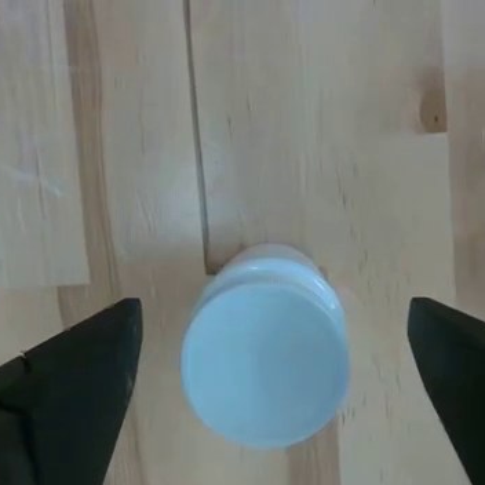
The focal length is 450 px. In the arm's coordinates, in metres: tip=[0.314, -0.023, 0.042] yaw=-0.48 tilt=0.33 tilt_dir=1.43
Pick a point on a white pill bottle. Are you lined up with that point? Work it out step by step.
White pill bottle: pixel (263, 361)
Going straight down, the gripper lands at: (286, 323)
Error right in the image ~ -0.004 m
Error up in the image ~ -0.005 m
Image right, in the arm's axes = (cos(yaw), sin(yaw)) = (cos(-0.48), sin(-0.48)) = (0.887, -0.462)
Image up, in the arm's axes = (-sin(yaw), cos(yaw)) = (0.462, 0.887)
Move = error right * image right + error up * image up = -0.004 * (0.887, -0.462) + (-0.005) * (0.462, 0.887) = (-0.006, -0.003) m
Goal = tip + move = (0.314, -0.023) + (-0.006, -0.003) = (0.308, -0.026) m
Length of the move = sqrt((-0.006)**2 + (-0.003)**2) = 0.007 m
Lined up (within 0.02 m)? 0.007 < 0.02, so yes
